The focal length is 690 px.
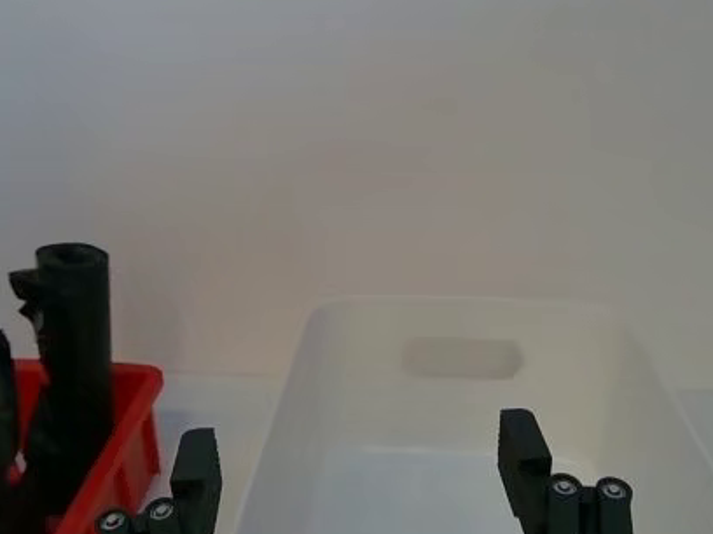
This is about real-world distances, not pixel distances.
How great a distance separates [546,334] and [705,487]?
142 mm

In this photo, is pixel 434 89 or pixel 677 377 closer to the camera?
pixel 434 89

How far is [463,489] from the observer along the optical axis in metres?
0.429

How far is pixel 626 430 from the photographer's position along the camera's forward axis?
1.275ft

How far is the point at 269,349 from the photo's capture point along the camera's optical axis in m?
0.546

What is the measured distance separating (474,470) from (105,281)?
0.253 meters

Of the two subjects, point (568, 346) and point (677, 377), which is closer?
point (568, 346)

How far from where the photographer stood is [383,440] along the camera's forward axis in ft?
1.515

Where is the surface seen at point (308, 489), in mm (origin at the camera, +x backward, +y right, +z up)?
(-411, -28, -130)

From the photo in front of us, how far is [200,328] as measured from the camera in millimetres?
544

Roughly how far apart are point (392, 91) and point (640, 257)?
0.667 feet

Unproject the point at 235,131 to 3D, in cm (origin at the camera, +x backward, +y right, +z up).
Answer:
(-46.4, -8.3, 9.3)

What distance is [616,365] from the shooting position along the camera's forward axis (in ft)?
1.324

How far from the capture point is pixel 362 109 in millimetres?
446

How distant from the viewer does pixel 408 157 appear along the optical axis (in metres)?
0.458

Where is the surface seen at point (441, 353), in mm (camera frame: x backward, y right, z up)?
(-442, 54, -54)

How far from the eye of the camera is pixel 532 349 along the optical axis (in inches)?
16.94

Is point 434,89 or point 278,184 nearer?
point 434,89

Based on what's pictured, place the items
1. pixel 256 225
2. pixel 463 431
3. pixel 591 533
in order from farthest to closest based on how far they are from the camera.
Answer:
1. pixel 256 225
2. pixel 463 431
3. pixel 591 533

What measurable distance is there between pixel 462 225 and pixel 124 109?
24.6cm

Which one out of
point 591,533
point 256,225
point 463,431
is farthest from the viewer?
point 256,225

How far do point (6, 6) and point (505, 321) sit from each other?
1.262 ft

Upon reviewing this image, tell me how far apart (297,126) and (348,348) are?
0.493ft
